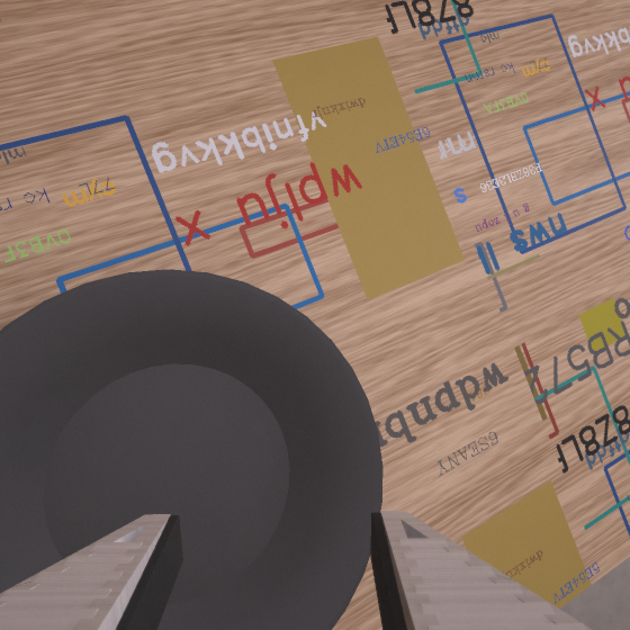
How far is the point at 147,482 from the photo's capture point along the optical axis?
184 mm

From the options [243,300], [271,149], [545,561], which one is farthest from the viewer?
[545,561]

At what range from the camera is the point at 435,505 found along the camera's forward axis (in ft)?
0.729

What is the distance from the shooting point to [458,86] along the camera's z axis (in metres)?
0.246

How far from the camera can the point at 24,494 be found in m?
0.170

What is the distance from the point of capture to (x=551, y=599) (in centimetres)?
23.6

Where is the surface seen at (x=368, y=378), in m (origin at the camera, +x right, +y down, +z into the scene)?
(0.026, 0.031, 0.218)

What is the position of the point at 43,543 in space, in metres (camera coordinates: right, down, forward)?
(-0.103, 0.087, 0.171)

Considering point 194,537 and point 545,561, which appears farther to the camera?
point 545,561

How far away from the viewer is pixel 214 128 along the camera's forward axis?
20.7 centimetres

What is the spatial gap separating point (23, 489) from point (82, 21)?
19.5 centimetres

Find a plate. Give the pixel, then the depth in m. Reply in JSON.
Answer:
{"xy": [191, 443], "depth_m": 0.190}

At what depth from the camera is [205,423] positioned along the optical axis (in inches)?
7.55

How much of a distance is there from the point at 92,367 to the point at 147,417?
0.030m

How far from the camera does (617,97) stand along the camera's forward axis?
277 mm

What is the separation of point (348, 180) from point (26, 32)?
0.496ft

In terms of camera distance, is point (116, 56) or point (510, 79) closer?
point (116, 56)

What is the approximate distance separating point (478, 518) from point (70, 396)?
199mm
